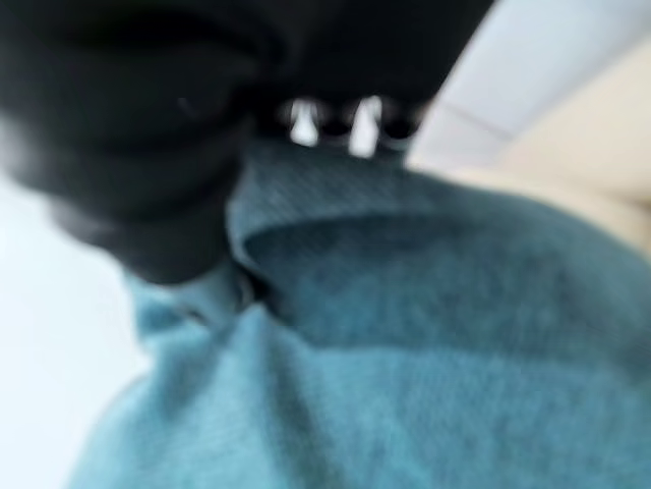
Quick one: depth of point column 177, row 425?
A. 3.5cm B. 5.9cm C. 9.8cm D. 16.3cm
C.

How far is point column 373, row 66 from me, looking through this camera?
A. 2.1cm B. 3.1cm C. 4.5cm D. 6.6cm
D.

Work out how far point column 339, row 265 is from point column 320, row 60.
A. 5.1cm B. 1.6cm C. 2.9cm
A.

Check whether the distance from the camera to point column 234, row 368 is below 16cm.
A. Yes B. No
A.

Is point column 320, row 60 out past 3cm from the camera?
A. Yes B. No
A.

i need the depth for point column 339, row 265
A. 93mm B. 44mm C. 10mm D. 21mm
A.

